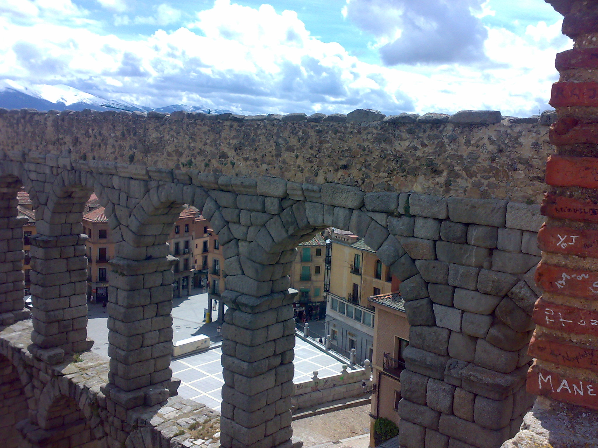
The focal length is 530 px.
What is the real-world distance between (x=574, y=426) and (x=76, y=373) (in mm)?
11456

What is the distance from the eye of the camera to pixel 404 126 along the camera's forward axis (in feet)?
21.6

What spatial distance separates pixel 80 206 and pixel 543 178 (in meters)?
10.6

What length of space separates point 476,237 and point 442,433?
2345 millimetres

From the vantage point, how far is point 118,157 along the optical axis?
10.7 metres

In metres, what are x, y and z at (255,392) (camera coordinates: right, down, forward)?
(-0.68, 2.64, 8.34)

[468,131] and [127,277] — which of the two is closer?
[468,131]

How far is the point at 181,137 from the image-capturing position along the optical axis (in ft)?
31.2

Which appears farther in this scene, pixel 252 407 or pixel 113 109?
pixel 113 109

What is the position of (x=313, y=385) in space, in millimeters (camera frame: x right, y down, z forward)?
(577, 6444, 21266)

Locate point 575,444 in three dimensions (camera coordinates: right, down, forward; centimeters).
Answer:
(147, 118, 284)

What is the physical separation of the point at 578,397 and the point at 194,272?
37.8 m

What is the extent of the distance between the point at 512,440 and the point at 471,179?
3578 mm

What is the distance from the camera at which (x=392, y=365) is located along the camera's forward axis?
55.2ft

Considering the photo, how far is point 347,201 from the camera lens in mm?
7062

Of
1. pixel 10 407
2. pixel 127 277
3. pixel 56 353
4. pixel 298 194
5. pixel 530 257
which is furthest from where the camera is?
pixel 10 407

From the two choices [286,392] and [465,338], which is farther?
[286,392]

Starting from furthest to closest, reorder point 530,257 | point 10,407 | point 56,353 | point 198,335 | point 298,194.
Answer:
point 198,335 > point 10,407 > point 56,353 > point 298,194 > point 530,257

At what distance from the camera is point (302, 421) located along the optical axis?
784 inches

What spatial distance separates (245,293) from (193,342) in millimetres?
18149

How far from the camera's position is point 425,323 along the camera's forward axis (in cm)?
642

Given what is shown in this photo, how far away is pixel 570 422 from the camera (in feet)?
9.96

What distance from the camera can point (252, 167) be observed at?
8.39 meters
